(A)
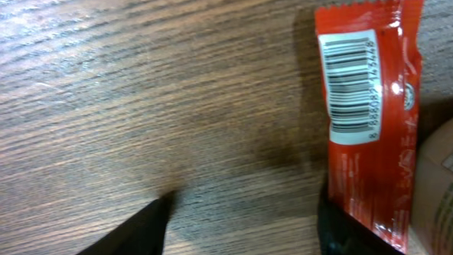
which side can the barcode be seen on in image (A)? right
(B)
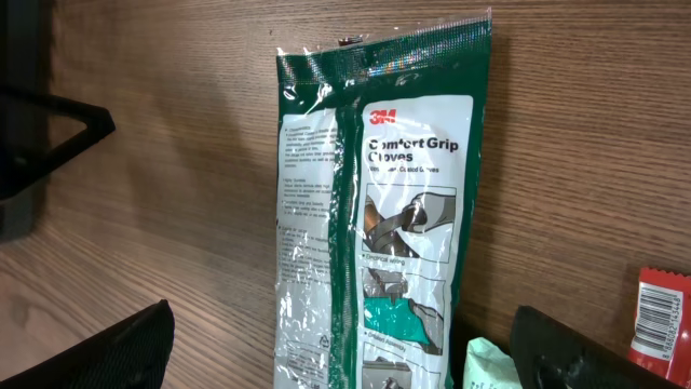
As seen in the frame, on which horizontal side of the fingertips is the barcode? right
